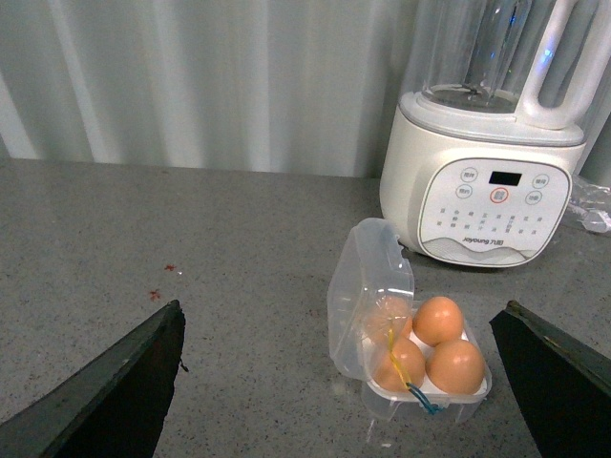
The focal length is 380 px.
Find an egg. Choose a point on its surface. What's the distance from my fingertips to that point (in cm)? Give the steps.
Where the fingertips would meet: at (338, 315), depth ≈ 10.2 cm
Egg: at (454, 364), depth ≈ 28.4 cm
Forward = object depth - fingertip depth = 28.4 - 10.2 = 18.2 cm
Right of the fingertips ≈ 10.3 cm
Down from the fingertips ≈ 7.6 cm
Straight-line distance = √(forward² + right² + down²) = √(18.2² + 10.3² + 7.6²) = 22.3 cm
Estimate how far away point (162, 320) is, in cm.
8.8
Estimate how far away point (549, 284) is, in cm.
46.6
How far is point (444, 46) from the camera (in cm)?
46.3
